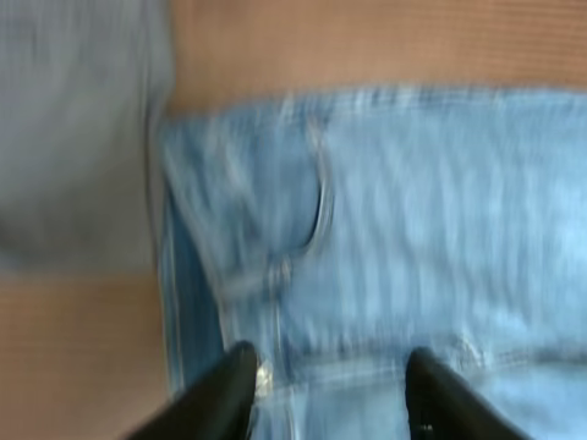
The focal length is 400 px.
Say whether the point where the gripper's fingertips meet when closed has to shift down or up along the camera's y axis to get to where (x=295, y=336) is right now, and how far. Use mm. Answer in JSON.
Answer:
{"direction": "down", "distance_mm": 53}

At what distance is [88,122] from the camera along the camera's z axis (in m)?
0.273

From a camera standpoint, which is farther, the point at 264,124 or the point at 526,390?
the point at 526,390

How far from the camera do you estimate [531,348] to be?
314 millimetres

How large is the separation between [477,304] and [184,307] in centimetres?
22.6

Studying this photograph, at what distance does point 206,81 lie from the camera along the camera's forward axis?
28.1cm

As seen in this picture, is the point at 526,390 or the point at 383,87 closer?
the point at 383,87

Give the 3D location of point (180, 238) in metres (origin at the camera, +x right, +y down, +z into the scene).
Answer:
(-0.077, 0.013, 0.284)

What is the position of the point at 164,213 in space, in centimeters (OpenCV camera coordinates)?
(-8.7, -0.5, 28.2)

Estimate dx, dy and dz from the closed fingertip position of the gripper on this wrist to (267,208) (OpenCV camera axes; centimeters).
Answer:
(-2.7, -4.2, 19.4)

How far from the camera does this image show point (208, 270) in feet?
0.942

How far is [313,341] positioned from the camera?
29.7 cm

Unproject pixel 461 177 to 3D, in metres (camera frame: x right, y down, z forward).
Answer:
(0.133, -0.033, 0.301)

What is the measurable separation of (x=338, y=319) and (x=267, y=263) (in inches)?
2.70

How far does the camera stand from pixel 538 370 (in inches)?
12.43

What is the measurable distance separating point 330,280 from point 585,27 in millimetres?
297

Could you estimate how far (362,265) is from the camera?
11.71 inches

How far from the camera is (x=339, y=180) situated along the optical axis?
0.960ft

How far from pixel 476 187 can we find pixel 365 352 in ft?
0.513

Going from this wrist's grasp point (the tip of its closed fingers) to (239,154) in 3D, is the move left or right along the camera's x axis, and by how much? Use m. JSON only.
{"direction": "left", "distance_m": 0.047}

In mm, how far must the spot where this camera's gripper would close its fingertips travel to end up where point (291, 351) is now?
211

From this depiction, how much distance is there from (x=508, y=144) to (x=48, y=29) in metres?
0.334

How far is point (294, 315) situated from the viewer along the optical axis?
295 mm

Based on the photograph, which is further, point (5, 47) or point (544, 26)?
point (544, 26)

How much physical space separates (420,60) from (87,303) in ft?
0.966
